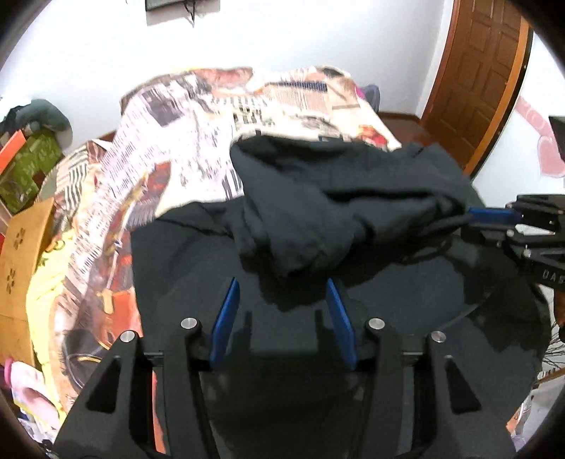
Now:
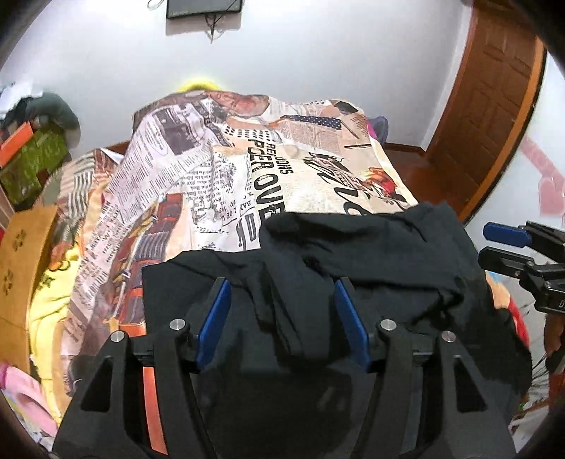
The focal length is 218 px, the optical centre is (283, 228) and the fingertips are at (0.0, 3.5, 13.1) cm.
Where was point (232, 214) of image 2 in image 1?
[218, 171]
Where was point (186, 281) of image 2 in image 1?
[172, 236]
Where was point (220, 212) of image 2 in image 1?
[206, 172]
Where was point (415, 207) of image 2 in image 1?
[403, 148]
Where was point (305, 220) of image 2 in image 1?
[279, 142]
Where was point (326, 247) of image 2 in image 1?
[302, 168]
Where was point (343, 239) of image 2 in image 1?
[318, 157]
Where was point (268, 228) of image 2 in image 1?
[242, 148]
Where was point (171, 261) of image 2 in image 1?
[158, 219]
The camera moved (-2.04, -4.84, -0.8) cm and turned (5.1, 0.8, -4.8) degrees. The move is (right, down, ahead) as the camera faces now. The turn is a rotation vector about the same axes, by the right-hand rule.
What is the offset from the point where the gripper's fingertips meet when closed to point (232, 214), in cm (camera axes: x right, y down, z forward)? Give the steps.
In image 1: (218, 171)
Lens distortion: too large to triangulate
Depth by eye ≈ 34.9 cm
Right of the camera ≈ -8.4 cm
Down from the camera ≈ -2.2 cm
Offset = (right, down, depth) - fingertips = (-8.4, -2.2, 34.9) - (0.0, 3.5, 13.1) = (-8.4, -5.7, 21.8) cm
Between the fingers? no
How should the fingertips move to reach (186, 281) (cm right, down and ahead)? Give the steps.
In image 1: (172, 236)
Lens distortion: too large to triangulate
Depth by eye ≈ 25.8 cm
Right of the camera ≈ -12.6 cm
Down from the camera ≈ 6.9 cm
Offset = (right, down, depth) - fingertips = (-12.6, 6.9, 25.8) - (0.0, 3.5, 13.1) = (-12.6, 3.4, 12.7) cm
Between the fingers? no
